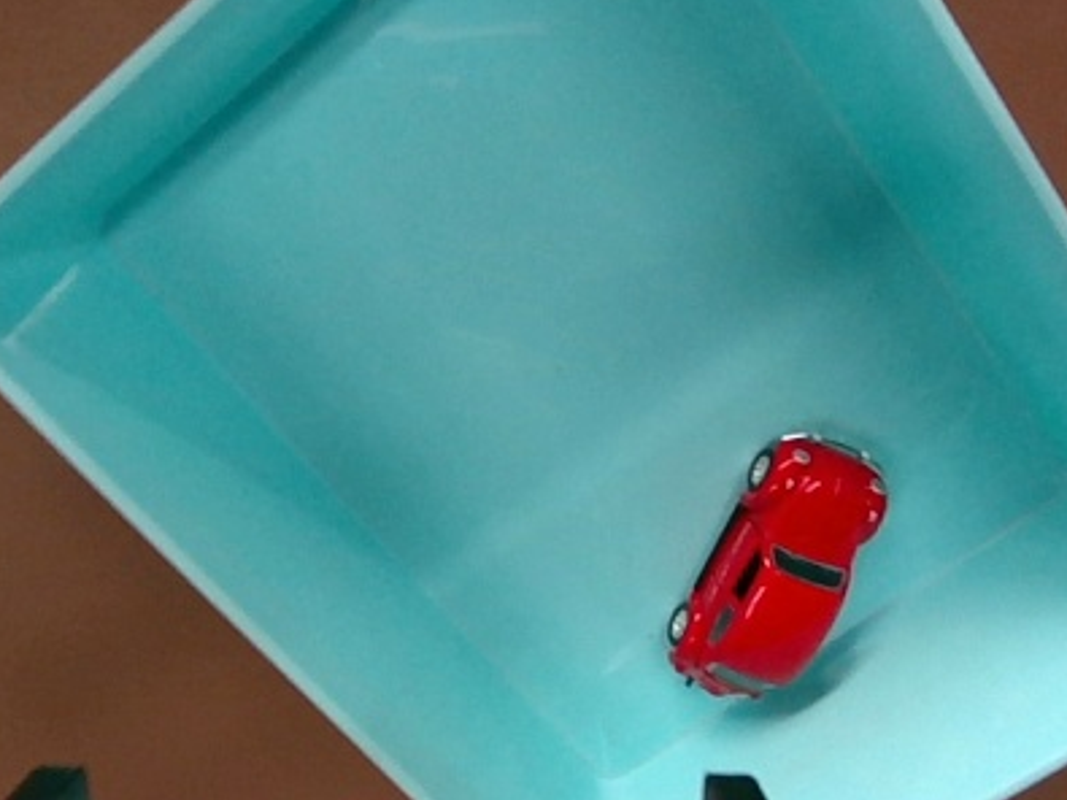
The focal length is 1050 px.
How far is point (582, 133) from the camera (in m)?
0.35
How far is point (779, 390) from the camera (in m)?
0.37
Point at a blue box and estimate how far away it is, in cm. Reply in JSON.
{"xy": [584, 163], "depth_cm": 35.3}
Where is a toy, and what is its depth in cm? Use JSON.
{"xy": [765, 604], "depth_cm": 35.7}
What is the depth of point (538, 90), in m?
0.35
